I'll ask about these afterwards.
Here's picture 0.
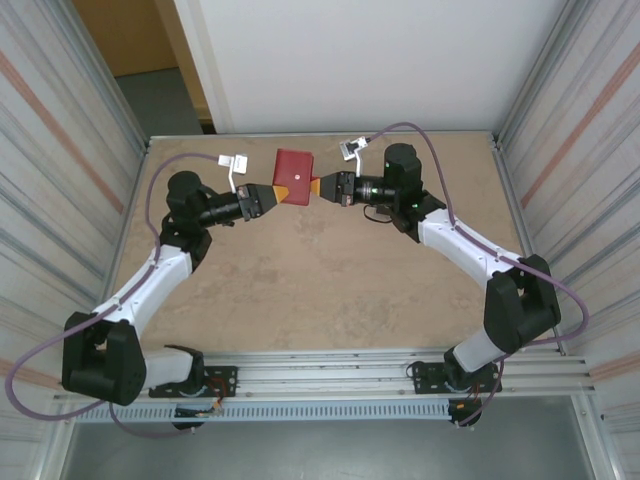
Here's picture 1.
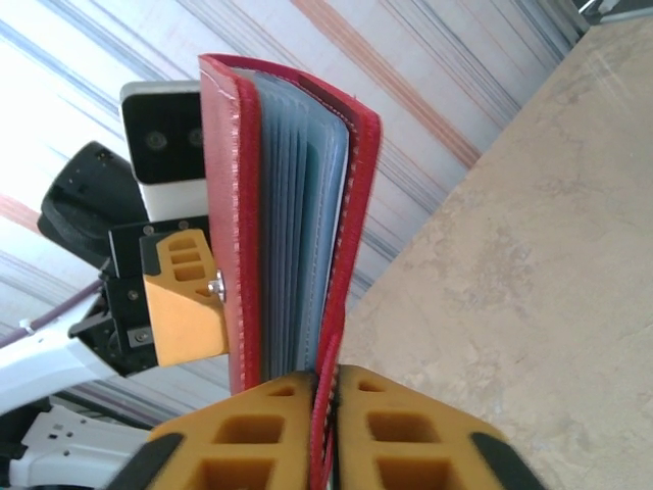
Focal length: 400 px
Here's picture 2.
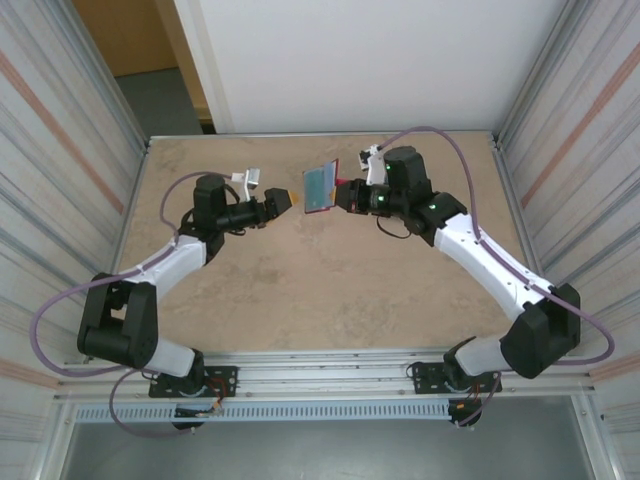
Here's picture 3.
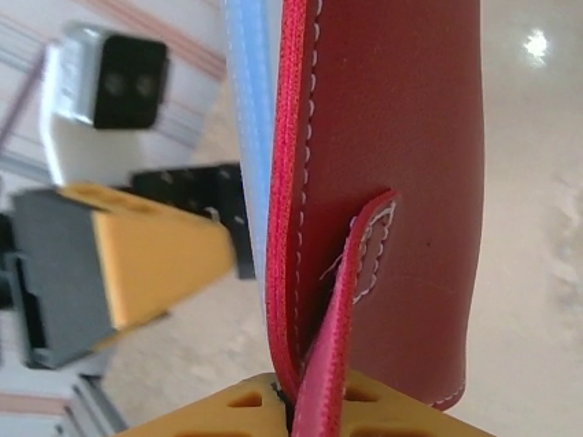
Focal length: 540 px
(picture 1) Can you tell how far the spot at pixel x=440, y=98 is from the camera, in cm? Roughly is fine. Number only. 67
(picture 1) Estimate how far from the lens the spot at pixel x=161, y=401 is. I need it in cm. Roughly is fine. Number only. 80
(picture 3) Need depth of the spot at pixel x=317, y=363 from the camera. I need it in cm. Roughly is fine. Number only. 7
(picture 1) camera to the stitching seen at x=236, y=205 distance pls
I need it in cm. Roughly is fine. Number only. 7
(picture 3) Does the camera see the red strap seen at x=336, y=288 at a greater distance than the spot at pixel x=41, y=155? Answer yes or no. No.
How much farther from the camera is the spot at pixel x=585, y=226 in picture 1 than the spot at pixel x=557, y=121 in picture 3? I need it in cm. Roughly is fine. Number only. 6
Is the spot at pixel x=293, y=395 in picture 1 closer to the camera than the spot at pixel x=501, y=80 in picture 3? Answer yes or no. Yes.
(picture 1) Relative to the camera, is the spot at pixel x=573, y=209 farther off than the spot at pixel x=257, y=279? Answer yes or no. Yes.
